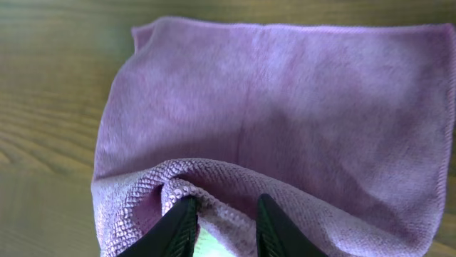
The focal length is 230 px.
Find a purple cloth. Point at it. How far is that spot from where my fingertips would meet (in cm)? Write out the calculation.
Where the fingertips would meet: pixel (225, 212), depth ≈ 9.5 cm
Purple cloth: pixel (303, 111), depth ≈ 19.2 cm
Forward = object depth − fingertip depth = 19.2 − 9.5 = 9.7 cm
Right of the fingertips ≈ 6.4 cm
Down from the fingertips ≈ -4.8 cm
Total distance = √(forward² + right² + down²) = √(9.7² + 6.4² + (-4.8)²) = 12.6 cm
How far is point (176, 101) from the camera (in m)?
0.228
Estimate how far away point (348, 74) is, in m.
0.186
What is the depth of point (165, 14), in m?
0.258
